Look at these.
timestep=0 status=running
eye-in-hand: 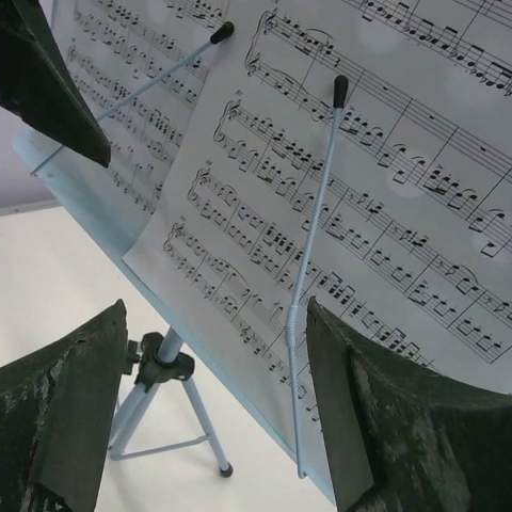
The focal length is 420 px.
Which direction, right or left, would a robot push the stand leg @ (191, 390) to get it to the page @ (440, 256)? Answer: right
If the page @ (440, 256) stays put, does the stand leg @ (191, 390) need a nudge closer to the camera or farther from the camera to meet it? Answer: closer
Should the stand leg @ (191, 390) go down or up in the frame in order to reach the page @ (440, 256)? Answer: up
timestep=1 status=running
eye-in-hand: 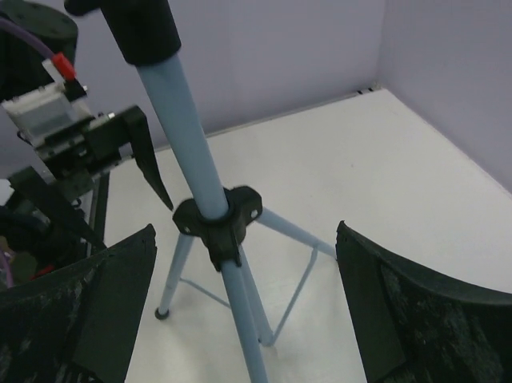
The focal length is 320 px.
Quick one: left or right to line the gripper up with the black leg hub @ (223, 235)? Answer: left
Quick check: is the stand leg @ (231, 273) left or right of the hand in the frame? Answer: left
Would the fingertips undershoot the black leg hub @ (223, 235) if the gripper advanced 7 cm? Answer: nope
